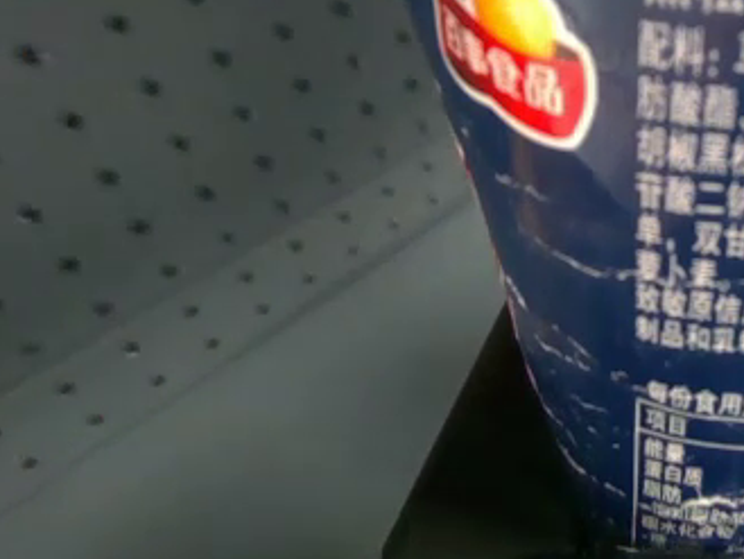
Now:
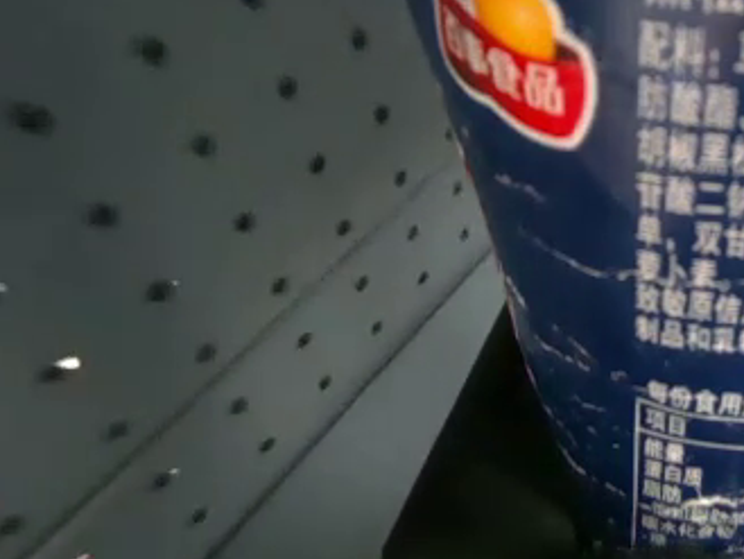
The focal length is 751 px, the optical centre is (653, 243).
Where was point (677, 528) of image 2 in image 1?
on the gripper
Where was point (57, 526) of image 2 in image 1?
[296, 216]
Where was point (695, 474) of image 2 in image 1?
on the gripper
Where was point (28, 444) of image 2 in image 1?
[297, 166]
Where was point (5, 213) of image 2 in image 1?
[320, 50]
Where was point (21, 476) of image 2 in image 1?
[291, 181]
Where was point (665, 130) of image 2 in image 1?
on the gripper
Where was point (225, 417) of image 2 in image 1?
[377, 193]
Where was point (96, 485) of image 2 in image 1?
[315, 202]
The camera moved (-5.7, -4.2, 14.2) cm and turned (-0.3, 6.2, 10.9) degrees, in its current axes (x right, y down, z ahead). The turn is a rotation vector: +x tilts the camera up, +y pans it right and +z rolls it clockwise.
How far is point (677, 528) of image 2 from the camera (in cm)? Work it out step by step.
In image 1: it moves with the camera, so can't triangulate
Depth ≈ 6.6 cm
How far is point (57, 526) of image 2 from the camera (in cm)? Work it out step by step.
In image 1: (296, 216)
Lens distortion: too large to triangulate
Depth ≈ 16.0 cm
